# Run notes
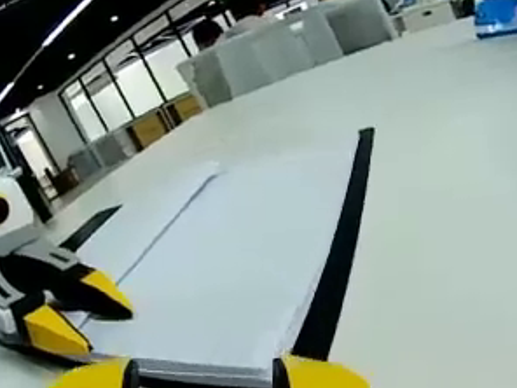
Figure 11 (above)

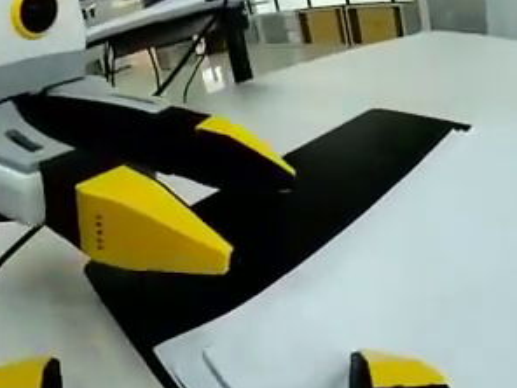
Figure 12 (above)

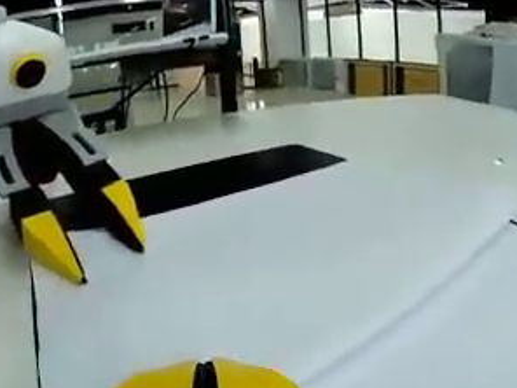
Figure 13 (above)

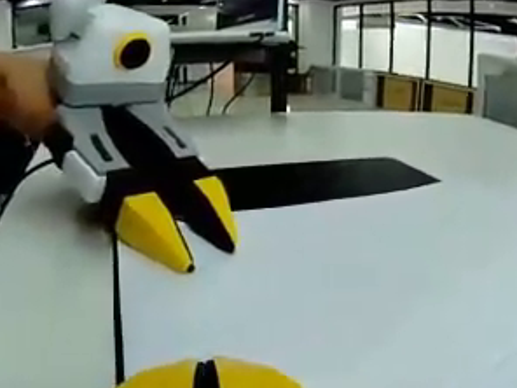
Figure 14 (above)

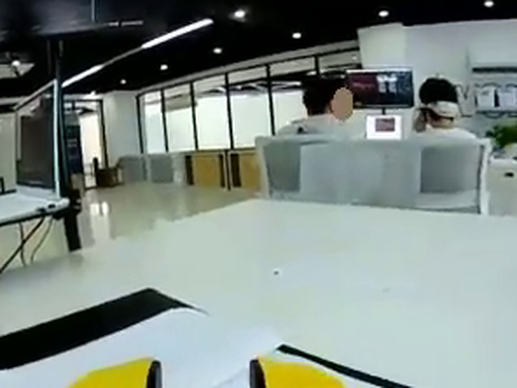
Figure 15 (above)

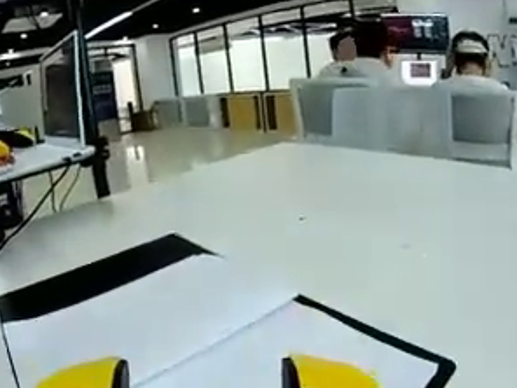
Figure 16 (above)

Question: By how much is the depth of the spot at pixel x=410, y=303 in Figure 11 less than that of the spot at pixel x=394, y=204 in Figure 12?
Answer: 5.9 centimetres.

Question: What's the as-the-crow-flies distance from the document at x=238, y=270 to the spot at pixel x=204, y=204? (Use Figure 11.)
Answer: 15.6 centimetres.

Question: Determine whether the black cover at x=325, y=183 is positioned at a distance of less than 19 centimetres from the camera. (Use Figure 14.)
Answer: Nope.

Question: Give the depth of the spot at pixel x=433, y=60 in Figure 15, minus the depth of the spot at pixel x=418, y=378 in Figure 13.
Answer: 427.6 centimetres.

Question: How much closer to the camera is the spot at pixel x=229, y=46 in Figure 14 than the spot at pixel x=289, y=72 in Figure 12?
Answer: 9.6 centimetres.

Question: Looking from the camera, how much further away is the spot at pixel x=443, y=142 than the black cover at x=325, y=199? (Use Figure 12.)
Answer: 4.6 centimetres.

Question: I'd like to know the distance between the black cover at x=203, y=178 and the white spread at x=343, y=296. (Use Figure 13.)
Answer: 21.5 centimetres.

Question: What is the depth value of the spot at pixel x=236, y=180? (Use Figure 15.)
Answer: 549.8 centimetres.

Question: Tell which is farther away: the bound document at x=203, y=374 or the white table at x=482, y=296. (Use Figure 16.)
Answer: The white table.

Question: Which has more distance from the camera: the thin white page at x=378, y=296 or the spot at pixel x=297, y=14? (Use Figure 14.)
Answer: The spot at pixel x=297, y=14.

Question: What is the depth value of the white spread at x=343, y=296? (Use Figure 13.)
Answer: 17.6 centimetres.

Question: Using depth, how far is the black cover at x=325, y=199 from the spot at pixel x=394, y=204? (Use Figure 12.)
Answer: 4.4 centimetres.

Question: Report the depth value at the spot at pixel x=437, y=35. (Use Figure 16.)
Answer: 267.2 centimetres.

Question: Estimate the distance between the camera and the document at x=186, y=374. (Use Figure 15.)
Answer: 35.5 centimetres.

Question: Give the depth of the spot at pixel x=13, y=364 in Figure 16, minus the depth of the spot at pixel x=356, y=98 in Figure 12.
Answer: -12.9 centimetres.

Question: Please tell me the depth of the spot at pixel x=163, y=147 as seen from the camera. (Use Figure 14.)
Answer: 23.4 centimetres.

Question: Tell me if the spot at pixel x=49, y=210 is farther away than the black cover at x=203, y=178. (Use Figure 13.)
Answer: Nope.

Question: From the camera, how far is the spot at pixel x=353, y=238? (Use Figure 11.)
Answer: 22.1 centimetres.

